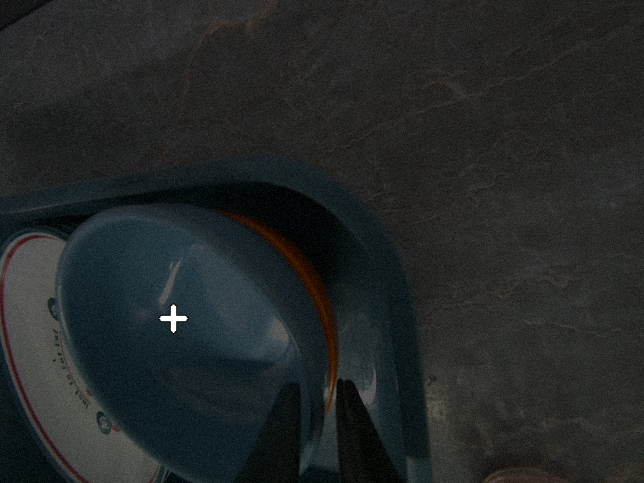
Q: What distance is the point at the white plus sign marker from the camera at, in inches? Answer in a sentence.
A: The point at the white plus sign marker is at a depth of 5.2 in.
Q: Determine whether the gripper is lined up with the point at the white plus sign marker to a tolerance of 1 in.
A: No
